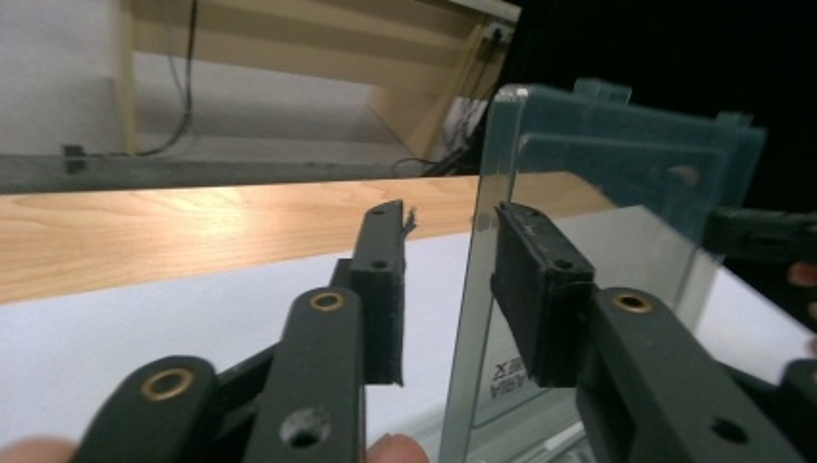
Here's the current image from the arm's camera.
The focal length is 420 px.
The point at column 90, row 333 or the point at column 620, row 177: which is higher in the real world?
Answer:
the point at column 620, row 177
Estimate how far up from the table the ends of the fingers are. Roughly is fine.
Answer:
113 mm
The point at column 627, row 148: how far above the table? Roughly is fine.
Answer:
137 mm
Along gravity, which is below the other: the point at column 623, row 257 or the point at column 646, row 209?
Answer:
the point at column 623, row 257
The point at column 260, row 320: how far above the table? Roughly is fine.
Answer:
0 mm
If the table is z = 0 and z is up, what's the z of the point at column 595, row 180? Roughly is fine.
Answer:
124 mm
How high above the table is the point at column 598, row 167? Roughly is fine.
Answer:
129 mm
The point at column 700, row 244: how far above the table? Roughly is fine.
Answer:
93 mm
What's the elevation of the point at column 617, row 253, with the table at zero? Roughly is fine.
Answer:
93 mm
